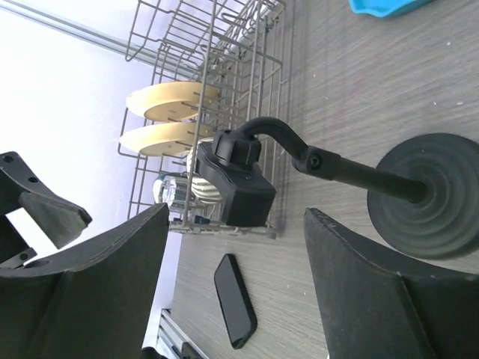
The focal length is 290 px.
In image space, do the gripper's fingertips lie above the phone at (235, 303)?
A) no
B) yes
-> B)
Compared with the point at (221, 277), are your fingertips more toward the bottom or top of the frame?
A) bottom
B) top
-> B)
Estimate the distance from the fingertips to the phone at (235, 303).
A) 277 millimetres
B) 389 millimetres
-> B)
